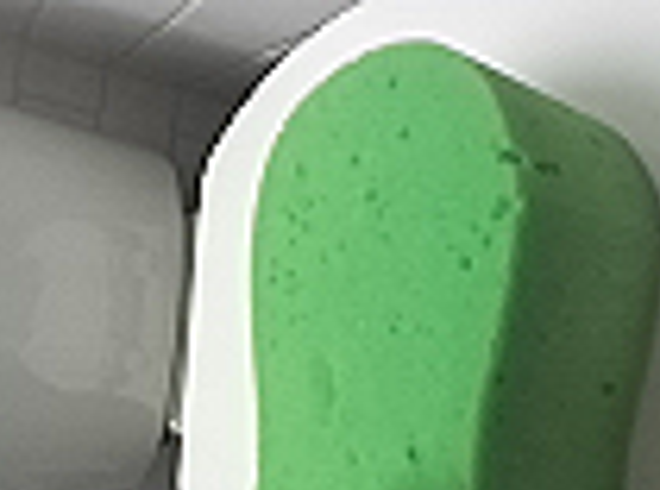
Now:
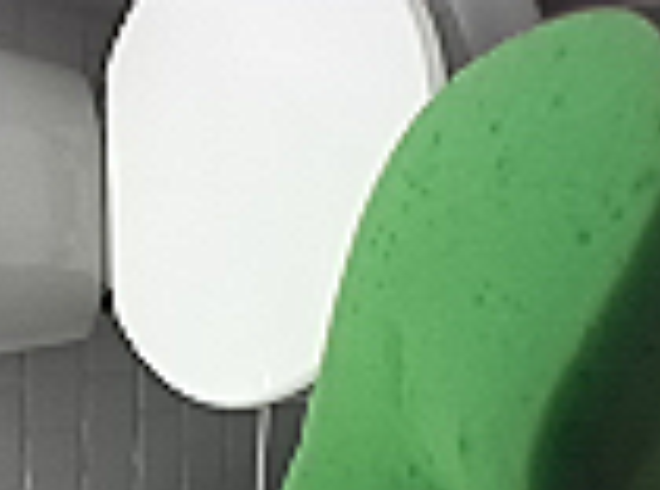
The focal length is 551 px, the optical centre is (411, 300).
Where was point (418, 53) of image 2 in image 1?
out of view
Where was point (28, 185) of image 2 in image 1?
[84, 302]
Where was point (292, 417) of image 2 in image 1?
out of view
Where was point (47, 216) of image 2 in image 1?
[104, 343]
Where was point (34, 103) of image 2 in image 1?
[105, 197]
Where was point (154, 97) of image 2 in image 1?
hidden
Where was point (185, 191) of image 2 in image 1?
hidden
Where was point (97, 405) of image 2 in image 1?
out of view
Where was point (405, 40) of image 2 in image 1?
out of view
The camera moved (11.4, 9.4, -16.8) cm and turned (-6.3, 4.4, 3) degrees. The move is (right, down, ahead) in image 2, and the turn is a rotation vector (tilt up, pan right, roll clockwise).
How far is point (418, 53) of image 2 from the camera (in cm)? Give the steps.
Match in image 1: out of view, so can't triangulate
Depth ≈ 25.7 cm
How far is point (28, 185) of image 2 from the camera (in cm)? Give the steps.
Match in image 1: (84, 302)
Lens distortion: small
Corrected for the turn = (84, 302) rotated by (6.3, -4.4, -3) degrees = (21, 259)
Shift in y = 259 - 185 = 74 px
Pixels from centre = 259 - 300 = -41 px
Depth = (focal length * move down - pixels from centre * move ahead) / shift = (551 * 9.4 - (-41) * (-16.8)) / 74 = (5179.4 - 688.8) / 74 = 4490.6 / 74 = 60.7 cm
